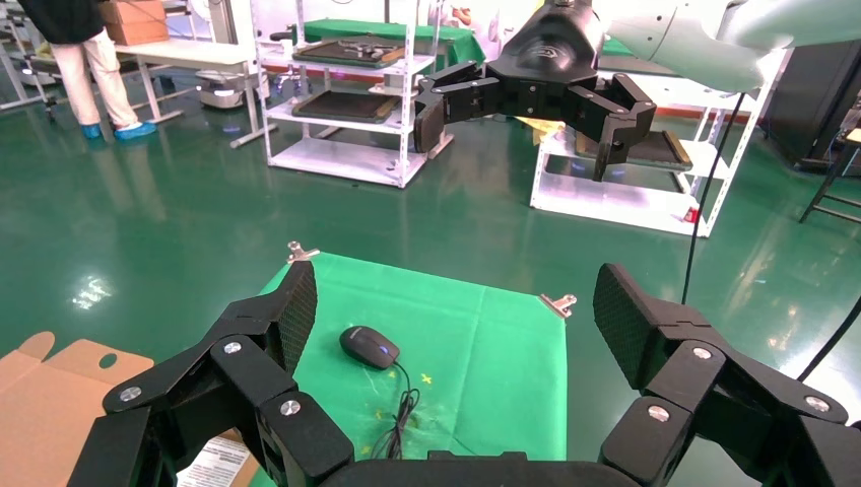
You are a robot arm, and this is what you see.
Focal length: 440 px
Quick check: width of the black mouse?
0.054 meters
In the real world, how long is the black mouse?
0.096 meters
